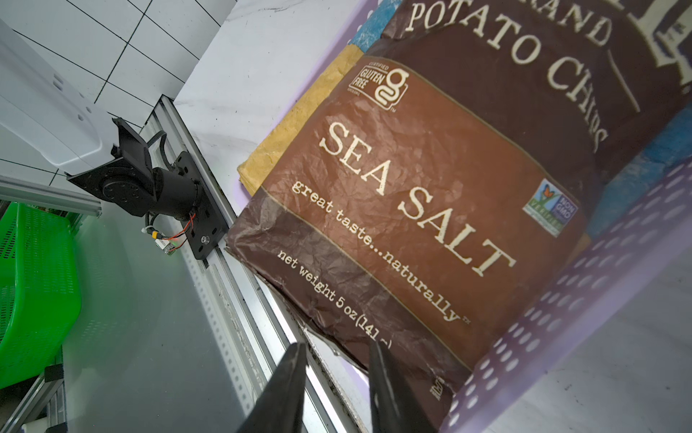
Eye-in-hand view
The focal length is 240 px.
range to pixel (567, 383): 6.6 in
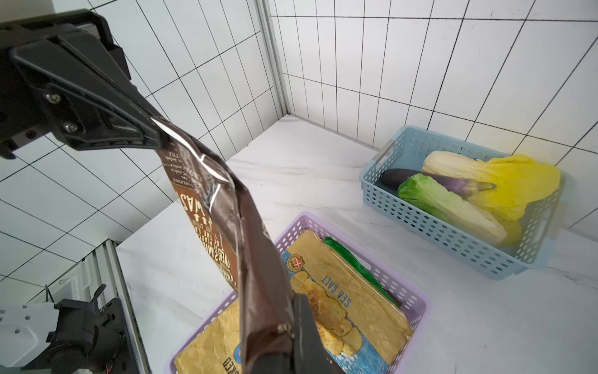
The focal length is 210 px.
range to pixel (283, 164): 26.3 in
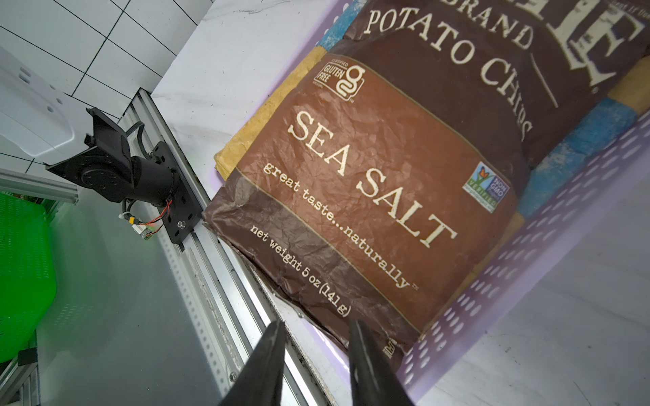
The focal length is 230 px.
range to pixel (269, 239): 6.2 in
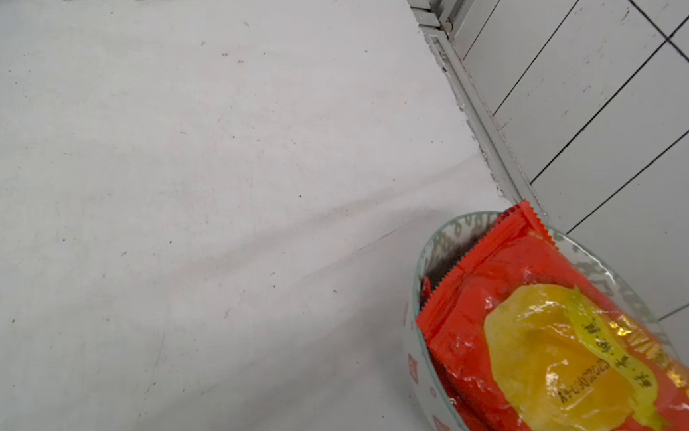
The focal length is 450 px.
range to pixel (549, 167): 16.4 in
